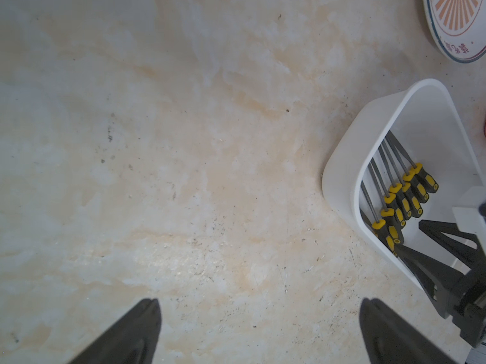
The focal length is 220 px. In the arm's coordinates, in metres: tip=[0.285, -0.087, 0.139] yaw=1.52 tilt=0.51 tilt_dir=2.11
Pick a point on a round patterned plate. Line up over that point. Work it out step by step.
Round patterned plate: at (465, 4)
Where the gripper would land: (196, 210)
Offset right in the image: about 0.362 m
Offset up in the image: about 0.227 m
Image right, in the arm's axes = (cos(yaw), sin(yaw)) = (cos(1.52), sin(1.52)) = (0.051, 0.999)
Image up, in the arm's axes = (-sin(yaw), cos(yaw)) = (-0.999, 0.051)
Move = offset right * image right + offset up * image up = 0.362 * (0.051, 0.999) + 0.227 * (-0.999, 0.051) = (-0.208, 0.373) m
Target = tip + move = (0.285, -0.087) + (-0.208, 0.373) = (0.077, 0.286) m
Length of the move = sqrt((-0.208)^2 + 0.373^2) = 0.427 m
Lined up before moving (within 0.02 m)? 0.427 >= 0.02, so no
